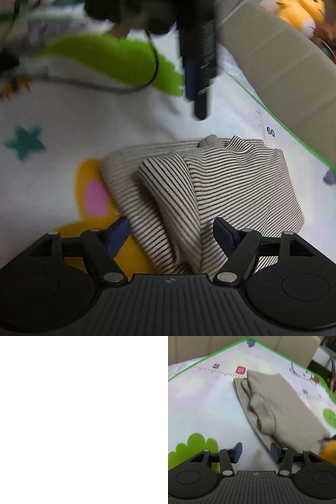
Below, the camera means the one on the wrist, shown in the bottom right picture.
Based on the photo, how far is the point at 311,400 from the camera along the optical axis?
359 mm

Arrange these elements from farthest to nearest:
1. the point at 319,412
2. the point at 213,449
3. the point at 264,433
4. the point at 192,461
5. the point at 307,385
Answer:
the point at 307,385 → the point at 319,412 → the point at 264,433 → the point at 213,449 → the point at 192,461

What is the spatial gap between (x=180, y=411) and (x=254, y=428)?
0.627 feet

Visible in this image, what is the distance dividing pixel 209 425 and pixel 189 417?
0.06 metres

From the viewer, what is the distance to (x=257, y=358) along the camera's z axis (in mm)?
399

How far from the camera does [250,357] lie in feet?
1.26

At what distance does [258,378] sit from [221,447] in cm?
22.3

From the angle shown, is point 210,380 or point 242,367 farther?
point 242,367

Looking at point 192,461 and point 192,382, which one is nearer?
point 192,461

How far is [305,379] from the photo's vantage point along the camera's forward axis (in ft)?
1.52

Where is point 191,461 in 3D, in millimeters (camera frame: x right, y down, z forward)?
(-57, 38, 70)

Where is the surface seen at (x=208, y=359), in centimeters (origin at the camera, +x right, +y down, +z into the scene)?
(-18.7, -25.1, 31.2)

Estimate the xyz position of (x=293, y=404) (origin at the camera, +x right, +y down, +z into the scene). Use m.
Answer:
(0.125, -0.048, 0.263)

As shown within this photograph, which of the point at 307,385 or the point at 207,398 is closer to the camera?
the point at 207,398

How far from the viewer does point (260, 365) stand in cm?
38.6

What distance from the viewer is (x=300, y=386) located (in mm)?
397

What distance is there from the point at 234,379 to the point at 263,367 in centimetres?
19.0

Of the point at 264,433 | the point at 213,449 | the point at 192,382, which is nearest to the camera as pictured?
the point at 213,449

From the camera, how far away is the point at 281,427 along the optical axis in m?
0.20

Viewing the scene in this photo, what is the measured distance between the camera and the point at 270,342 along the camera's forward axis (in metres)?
0.38

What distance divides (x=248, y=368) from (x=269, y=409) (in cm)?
23.8

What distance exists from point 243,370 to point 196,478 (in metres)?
0.37

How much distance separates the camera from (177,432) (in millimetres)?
164
